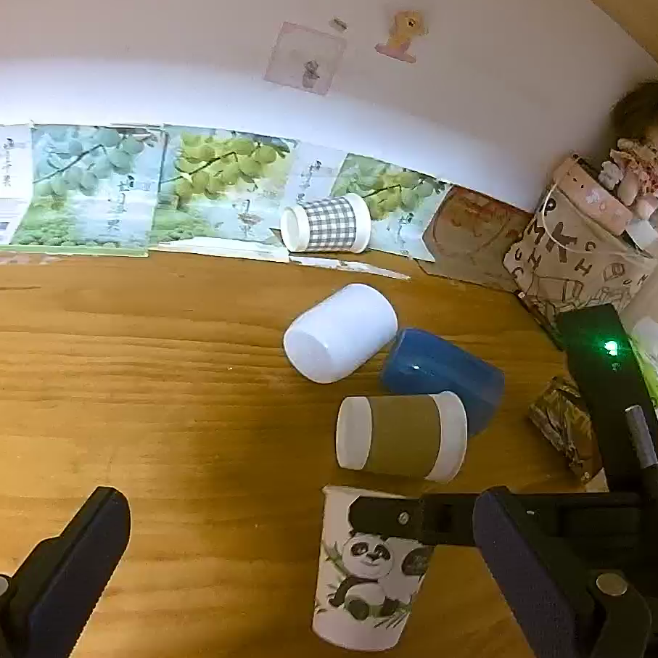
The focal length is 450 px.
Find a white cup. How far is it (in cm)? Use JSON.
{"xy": [340, 333], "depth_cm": 34.5}
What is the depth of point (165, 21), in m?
0.315
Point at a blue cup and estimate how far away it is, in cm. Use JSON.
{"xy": [442, 373], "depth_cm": 34.8}
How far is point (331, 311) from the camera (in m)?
0.354
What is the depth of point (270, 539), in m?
0.273
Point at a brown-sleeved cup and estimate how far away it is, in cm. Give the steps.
Pixel: (402, 438)
Edge pixels: (402, 395), (402, 479)
Size in the image = 479 − 395 = 84 px
Real size ≈ 5.9 cm
Depth = focal length × real size ÷ size in the image = 450 × 5.9 ÷ 84 = 31.6 cm
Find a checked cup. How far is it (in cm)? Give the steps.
Pixel: (327, 224)
Edge pixels: (280, 222), (371, 224)
Size in the image = √((371 − 280)² + (224 − 222)²) = 91 px
Real size ≈ 10.0 cm
Depth = focal length × real size ÷ size in the image = 450 × 10.0 ÷ 91 = 49.5 cm
